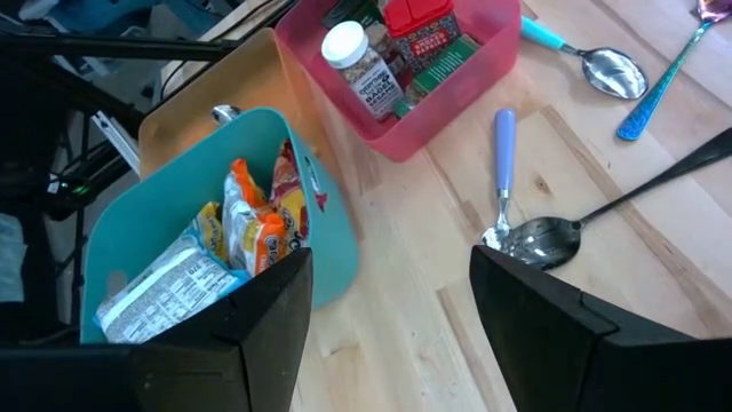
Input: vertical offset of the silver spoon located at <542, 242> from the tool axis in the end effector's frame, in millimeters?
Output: 77 millimeters down
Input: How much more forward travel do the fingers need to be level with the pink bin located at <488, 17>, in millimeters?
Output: 329 millimeters
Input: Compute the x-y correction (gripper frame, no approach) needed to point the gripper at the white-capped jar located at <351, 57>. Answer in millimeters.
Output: 22 millimeters left / 61 millimeters up
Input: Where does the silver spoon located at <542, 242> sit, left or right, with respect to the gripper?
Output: Right
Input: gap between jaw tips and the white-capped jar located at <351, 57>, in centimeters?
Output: 27.7 centimeters
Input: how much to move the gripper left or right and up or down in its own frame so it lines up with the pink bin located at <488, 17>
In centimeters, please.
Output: 11.7 centimeters right / 10.1 centimeters up
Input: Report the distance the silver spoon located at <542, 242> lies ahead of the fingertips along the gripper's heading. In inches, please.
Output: 6.8 inches
